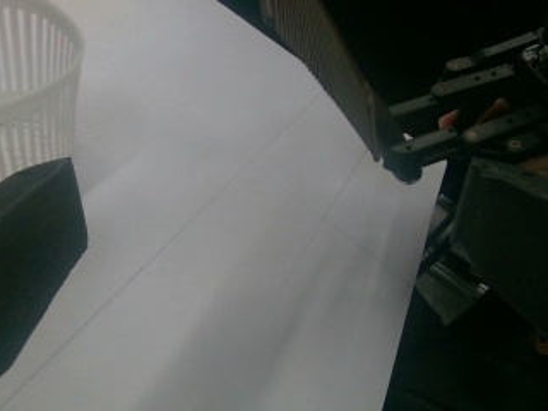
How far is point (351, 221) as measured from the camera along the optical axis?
0.39 meters

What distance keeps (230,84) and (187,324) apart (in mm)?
295

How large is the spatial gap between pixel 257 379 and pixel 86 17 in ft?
1.35

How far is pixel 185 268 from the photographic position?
27.7cm

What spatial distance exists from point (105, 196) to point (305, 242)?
0.583 feet

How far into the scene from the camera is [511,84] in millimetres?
246

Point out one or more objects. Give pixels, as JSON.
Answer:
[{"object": "comb", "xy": [336, 69]}]

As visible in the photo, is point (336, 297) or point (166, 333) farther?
point (336, 297)

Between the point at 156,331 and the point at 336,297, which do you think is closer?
the point at 156,331

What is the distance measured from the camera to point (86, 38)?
380 millimetres

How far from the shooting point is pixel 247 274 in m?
0.30

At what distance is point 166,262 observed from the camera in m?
0.27

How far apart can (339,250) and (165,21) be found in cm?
35.9

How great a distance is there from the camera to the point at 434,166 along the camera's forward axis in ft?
1.74

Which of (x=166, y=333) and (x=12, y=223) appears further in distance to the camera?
(x=166, y=333)

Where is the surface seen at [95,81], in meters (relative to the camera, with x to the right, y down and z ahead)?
(-0.175, -0.121, 0.349)

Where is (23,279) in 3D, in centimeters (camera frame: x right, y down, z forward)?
(-4.5, 1.3, 6.3)

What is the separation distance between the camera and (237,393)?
24.0 cm
